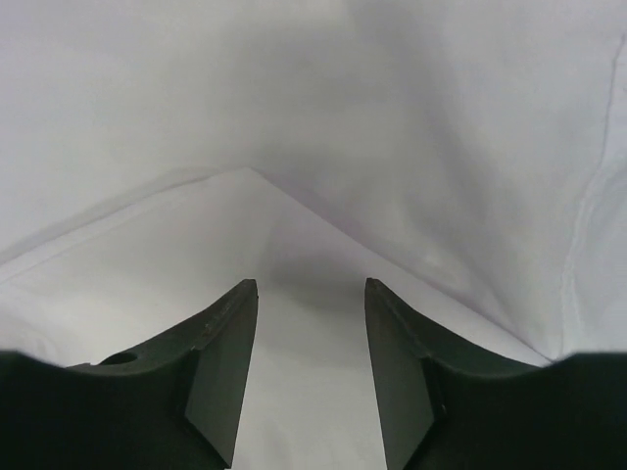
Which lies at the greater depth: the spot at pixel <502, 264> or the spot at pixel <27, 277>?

the spot at pixel <27, 277>

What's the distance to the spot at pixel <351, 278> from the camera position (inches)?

7.3 in

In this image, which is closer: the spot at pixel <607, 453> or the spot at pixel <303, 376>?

the spot at pixel <607, 453>

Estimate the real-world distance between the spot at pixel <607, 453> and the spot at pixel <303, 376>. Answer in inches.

7.5 in

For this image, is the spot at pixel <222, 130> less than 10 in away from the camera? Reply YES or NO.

YES

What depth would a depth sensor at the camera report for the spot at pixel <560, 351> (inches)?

7.4 in

